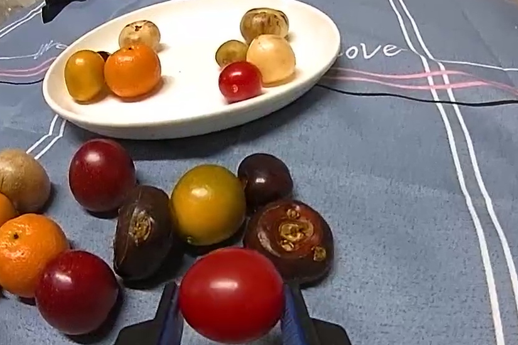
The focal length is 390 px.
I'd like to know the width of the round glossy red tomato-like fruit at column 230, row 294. roughly 3.1 centimetres
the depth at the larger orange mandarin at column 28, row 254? It's 16.7 centimetres away.
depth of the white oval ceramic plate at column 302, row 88 Roughly 23.8 centimetres from the viewpoint.
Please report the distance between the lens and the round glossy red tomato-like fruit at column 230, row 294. Somewhere near 10.5 centimetres.
